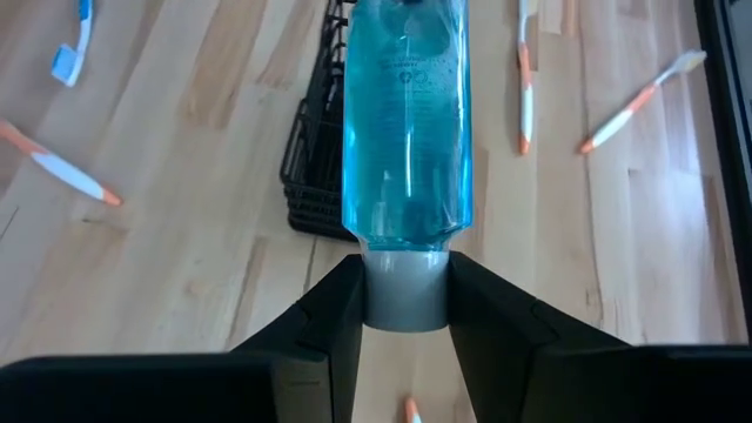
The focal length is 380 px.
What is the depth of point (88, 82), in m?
0.304
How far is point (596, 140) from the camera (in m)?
0.344
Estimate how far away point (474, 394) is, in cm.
8.4
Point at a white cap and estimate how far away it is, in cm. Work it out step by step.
Pixel: (405, 274)
Endpoints: (406, 252), (406, 331)
Span in pixels = 331 − 252 = 79 px
True span ≈ 2.0 cm
Distance from the camera = focal length × true span / span in pixels = 380 × 2.0 / 79 = 9.6 cm
